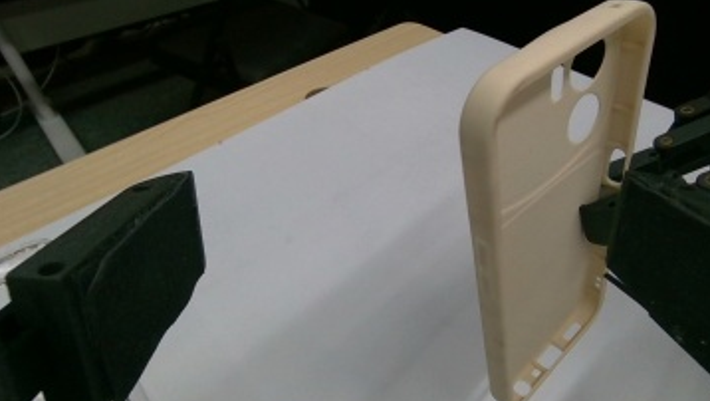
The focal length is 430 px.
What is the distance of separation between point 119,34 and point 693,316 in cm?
218.7

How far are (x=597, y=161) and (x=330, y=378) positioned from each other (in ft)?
0.638

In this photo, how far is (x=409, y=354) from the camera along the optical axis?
276mm

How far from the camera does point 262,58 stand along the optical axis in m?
0.985

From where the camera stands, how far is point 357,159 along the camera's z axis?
0.407 meters

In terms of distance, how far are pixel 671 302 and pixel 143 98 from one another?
1778mm

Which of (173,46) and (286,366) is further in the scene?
(173,46)

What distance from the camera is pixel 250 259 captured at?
1.079ft

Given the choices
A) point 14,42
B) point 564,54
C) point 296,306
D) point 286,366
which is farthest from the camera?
point 14,42

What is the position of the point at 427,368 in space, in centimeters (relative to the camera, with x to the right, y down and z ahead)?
(4.6, 10.5, 26.9)

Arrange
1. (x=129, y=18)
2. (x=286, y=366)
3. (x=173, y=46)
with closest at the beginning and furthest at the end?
(x=286, y=366) < (x=173, y=46) < (x=129, y=18)

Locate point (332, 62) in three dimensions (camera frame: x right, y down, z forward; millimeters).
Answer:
(-30, -185, 574)

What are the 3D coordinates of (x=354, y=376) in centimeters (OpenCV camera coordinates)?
(0.0, 10.7, 26.7)

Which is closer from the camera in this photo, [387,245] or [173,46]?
[387,245]

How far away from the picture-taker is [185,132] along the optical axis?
18.46 inches

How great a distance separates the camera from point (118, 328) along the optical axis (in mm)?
67

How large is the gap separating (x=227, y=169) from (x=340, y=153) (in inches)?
4.11

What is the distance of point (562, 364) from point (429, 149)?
0.221 metres

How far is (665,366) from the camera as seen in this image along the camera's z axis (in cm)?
26.6

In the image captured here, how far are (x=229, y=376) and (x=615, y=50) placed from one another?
0.262 meters

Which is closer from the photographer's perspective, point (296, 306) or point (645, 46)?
point (645, 46)

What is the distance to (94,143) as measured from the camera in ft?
4.656

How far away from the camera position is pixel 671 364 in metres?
0.266
